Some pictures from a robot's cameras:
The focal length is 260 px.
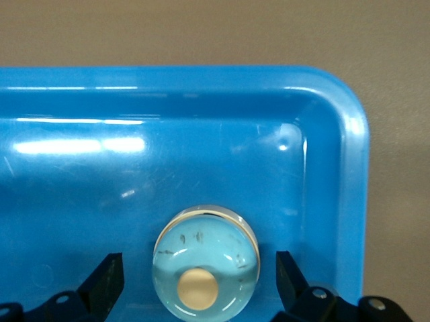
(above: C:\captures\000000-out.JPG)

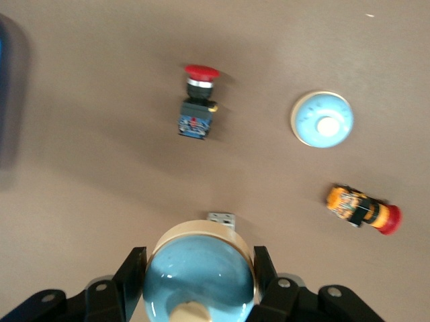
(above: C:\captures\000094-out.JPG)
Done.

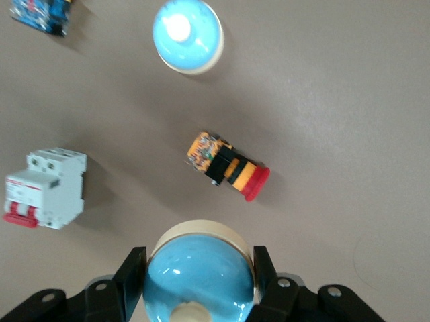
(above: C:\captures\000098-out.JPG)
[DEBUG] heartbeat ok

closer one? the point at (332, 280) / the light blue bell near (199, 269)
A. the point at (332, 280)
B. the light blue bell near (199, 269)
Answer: B.
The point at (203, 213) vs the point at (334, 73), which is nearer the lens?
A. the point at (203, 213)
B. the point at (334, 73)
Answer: B.
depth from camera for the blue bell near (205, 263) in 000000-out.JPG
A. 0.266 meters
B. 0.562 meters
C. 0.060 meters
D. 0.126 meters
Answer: D.
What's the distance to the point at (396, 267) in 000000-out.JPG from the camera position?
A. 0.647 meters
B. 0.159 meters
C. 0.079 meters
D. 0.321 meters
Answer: B.
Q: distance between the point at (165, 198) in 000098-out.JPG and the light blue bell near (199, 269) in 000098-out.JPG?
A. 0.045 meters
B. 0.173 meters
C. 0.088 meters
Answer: B.
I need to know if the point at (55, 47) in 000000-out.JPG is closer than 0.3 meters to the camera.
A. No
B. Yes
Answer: B.
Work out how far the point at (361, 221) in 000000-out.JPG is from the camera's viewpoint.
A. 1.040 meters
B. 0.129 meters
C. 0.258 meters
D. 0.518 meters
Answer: B.
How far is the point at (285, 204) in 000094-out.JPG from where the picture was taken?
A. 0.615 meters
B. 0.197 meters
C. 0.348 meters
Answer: C.
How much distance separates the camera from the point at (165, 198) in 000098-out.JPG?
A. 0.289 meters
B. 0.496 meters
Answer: A.
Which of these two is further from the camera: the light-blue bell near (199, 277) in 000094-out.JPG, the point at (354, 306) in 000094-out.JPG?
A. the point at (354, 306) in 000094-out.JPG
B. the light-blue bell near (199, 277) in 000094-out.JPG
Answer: B.
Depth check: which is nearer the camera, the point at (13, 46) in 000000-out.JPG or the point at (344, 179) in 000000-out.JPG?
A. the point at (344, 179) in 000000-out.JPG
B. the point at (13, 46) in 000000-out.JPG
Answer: A.
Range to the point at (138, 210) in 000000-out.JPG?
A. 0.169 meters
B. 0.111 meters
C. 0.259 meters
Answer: A.
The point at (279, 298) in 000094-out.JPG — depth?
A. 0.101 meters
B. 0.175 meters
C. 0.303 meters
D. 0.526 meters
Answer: A.
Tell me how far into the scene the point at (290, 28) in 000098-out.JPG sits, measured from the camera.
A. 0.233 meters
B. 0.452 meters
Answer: A.
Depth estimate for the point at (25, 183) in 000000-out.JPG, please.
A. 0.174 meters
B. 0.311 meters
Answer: A.
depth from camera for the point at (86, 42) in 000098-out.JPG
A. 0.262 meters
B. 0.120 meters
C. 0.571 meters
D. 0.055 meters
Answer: A.
